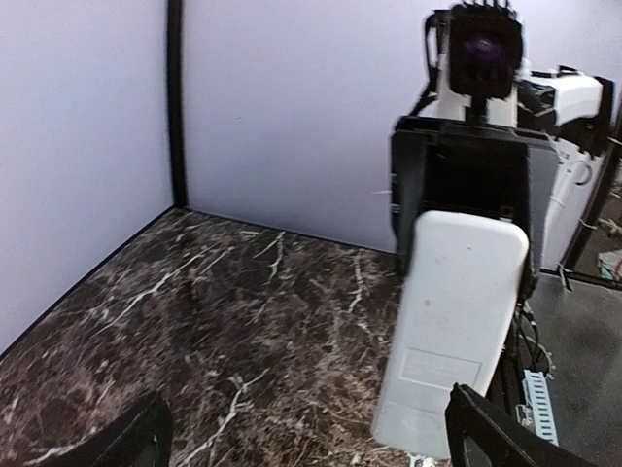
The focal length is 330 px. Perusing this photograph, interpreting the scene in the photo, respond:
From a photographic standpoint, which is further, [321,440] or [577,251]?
[577,251]

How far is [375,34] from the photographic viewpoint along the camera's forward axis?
22.23 inches

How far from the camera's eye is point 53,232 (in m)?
0.484

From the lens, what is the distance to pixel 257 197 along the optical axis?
823 millimetres

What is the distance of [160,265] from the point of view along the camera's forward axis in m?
0.607

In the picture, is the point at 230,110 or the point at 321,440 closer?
the point at 321,440

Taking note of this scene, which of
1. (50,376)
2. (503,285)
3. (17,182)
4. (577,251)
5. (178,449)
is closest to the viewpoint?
(503,285)

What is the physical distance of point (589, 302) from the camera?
1.877 ft

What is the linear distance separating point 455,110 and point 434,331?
165 mm

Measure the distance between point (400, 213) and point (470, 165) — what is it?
0.062 metres

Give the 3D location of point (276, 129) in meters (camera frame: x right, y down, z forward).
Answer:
(-0.059, -0.236, 0.726)

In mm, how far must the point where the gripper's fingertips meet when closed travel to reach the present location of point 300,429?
322

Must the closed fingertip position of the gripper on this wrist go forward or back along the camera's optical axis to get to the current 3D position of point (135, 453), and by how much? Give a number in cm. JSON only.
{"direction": "back", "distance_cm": 2.4}

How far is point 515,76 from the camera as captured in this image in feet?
0.421

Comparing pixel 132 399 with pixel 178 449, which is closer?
pixel 178 449

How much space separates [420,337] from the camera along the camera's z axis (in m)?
0.145

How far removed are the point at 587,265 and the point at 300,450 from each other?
0.791 metres

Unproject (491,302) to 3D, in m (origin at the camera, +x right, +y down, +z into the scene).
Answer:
(0.083, 0.030, 0.130)

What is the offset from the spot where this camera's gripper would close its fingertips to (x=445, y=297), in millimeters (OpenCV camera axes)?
(61, -26, 46)

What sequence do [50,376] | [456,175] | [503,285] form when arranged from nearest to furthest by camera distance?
[503,285] → [456,175] → [50,376]

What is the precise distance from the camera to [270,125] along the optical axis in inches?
28.57

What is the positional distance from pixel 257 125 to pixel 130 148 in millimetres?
292

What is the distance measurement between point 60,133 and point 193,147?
15.12 inches

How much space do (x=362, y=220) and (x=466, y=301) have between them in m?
0.630

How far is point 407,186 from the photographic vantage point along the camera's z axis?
15.7cm

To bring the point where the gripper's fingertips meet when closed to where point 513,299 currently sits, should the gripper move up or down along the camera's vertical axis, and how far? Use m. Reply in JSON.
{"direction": "up", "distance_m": 0.026}

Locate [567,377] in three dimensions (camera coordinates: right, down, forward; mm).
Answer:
(448, 241, 406)
